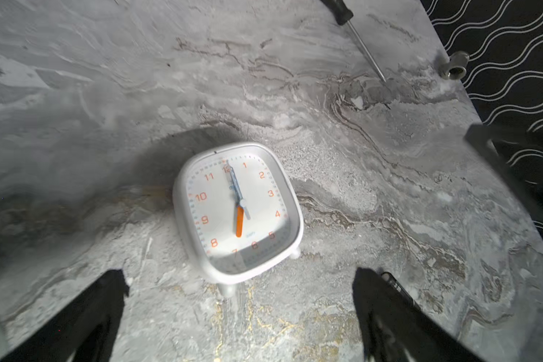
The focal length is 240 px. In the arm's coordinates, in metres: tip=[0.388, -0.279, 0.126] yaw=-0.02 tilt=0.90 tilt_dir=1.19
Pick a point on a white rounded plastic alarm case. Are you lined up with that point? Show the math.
White rounded plastic alarm case: at (237, 211)
Spot straight below the gripper: (183, 264)
Offset right in the picture ≈ 0.030 m
Offset up in the picture ≈ 0.037 m
Picture right, in the arm's axes = (cos(yaw), sin(yaw)) = (cos(-0.02), sin(-0.02)) = (1.000, -0.020)
Picture up, in the arm's axes = (-sin(yaw), cos(yaw)) = (0.020, 1.000)
Move = offset right × picture right + offset up × picture up = 0.030 × (1.000, -0.020) + 0.037 × (0.020, 1.000) = (0.031, 0.036) m
New position = tip + move = (0.388, -0.279) + (0.031, 0.036) = (0.419, -0.243) m
Distance to move = √(0.031² + 0.036²) = 0.048 m
Lined up (within 0.02 m)? 0.048 ≥ 0.02, so no
